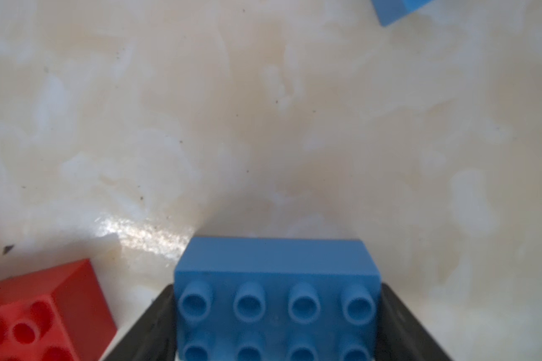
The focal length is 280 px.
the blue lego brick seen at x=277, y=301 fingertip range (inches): 0.5
